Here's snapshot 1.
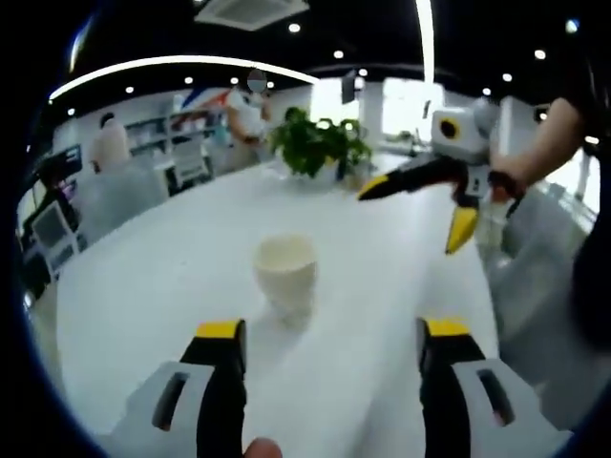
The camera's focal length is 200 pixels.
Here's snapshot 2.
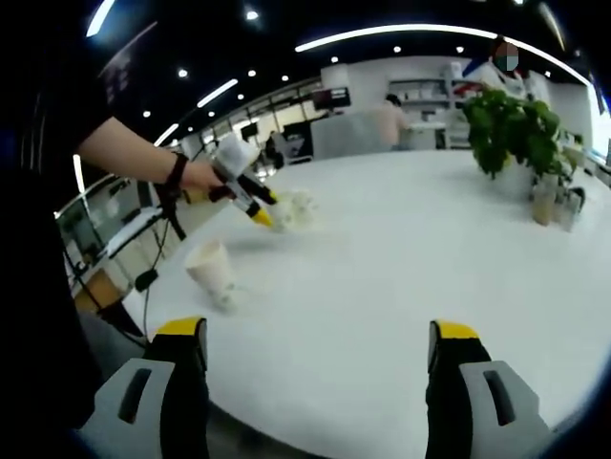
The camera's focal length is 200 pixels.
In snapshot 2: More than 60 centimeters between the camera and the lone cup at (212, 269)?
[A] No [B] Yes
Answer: A
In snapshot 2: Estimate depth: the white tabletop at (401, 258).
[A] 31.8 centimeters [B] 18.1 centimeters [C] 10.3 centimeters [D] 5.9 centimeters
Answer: A
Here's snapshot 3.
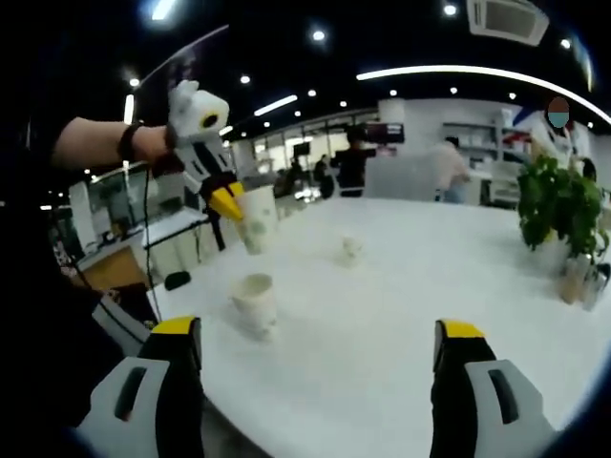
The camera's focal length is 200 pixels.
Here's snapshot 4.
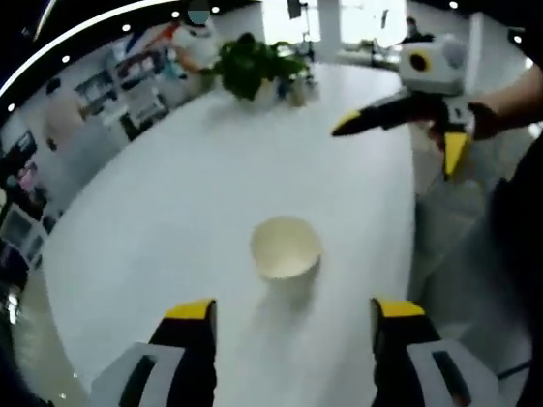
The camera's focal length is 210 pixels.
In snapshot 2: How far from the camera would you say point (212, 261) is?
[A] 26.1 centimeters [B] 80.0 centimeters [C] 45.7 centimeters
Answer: A
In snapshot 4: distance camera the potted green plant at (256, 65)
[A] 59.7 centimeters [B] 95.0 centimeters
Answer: A
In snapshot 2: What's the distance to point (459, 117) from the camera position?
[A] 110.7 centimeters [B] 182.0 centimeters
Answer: B
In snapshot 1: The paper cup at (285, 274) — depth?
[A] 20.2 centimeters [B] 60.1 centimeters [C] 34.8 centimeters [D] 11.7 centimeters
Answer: A
